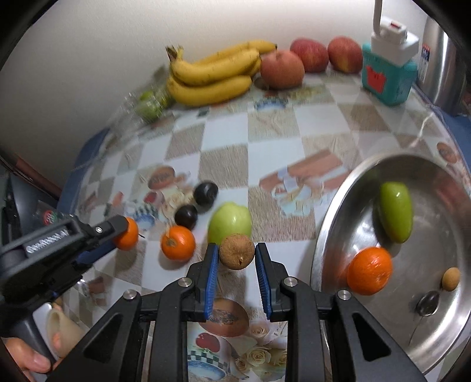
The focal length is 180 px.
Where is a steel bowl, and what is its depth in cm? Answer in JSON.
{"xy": [344, 224], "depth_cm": 13.0}
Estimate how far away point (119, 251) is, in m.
0.22
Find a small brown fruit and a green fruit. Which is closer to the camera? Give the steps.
Small brown fruit: pixel (236, 248), depth ~ 11.2 cm
Green fruit: pixel (231, 218), depth ~ 14.8 cm
Compare the depths: 11.2 < 14.8
Closer to the camera: small brown fruit
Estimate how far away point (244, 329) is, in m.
0.13
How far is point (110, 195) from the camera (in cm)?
28.1
